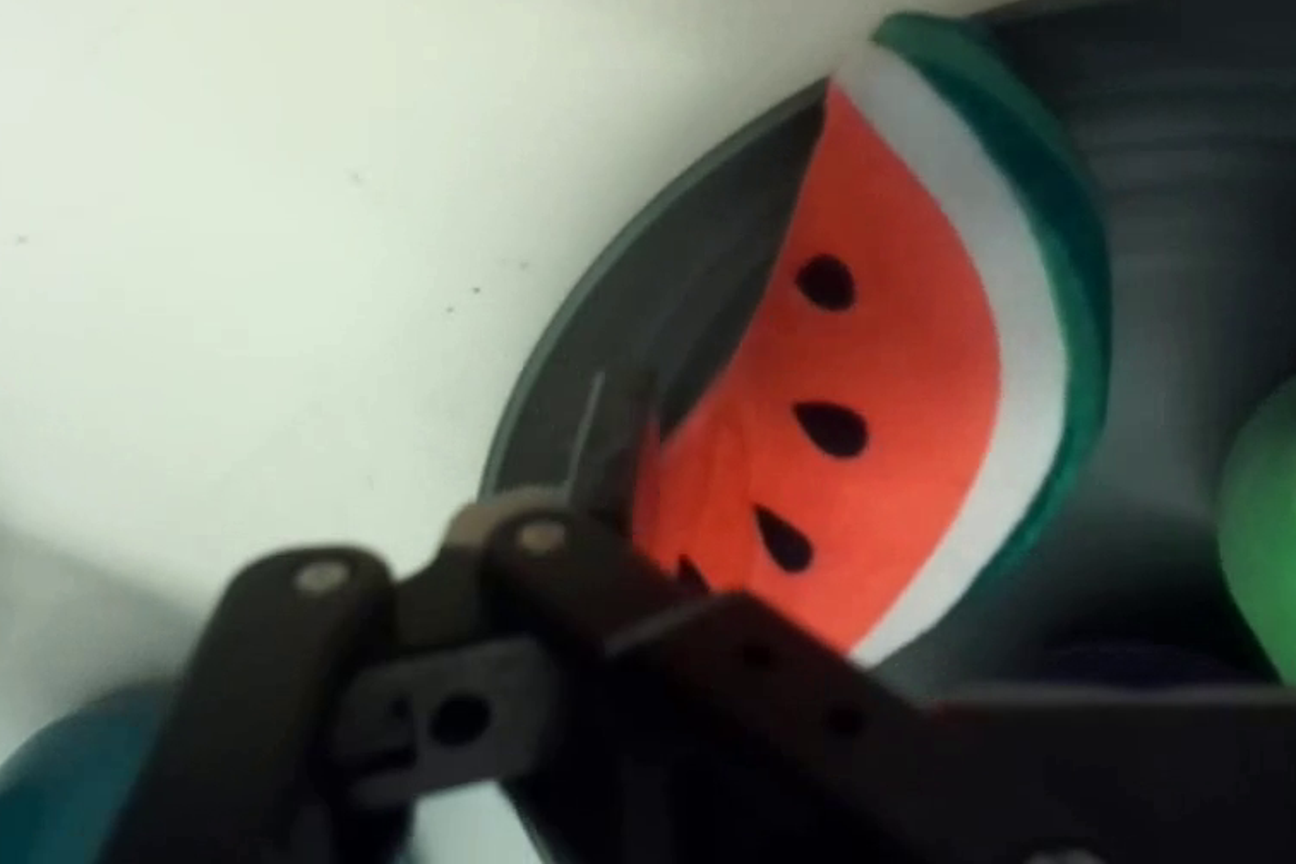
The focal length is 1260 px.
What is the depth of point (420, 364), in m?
0.241
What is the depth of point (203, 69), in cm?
22.3
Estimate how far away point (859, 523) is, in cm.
16.9
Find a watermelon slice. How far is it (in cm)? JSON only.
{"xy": [852, 480], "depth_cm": 16.6}
